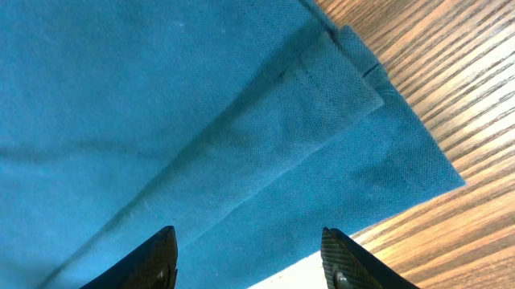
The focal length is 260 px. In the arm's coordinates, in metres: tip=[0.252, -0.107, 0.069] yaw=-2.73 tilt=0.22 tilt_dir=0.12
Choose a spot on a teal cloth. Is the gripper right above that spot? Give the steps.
Teal cloth: pixel (208, 116)
Where the gripper would land: (280, 158)
Gap right in the image ≈ -0.049 m
Gap up in the image ≈ 0.022 m
Image right, in the arm's axes = (cos(yaw), sin(yaw)) = (cos(-2.73), sin(-2.73)) = (-0.916, -0.400)
Image up, in the arm's axes = (-sin(yaw), cos(yaw)) = (0.400, -0.916)
Move = gap right · image right + gap up · image up = -0.049 · (-0.916, -0.400) + 0.022 · (0.400, -0.916) = (0.054, -0.001) m
Goal = tip + move = (0.252, -0.107) + (0.054, -0.001) = (0.306, -0.108) m
Distance to move = √(0.054² + (-0.001)²) = 0.054 m
Lined up (within 0.02 m)? 0.054 ≥ 0.02, so no
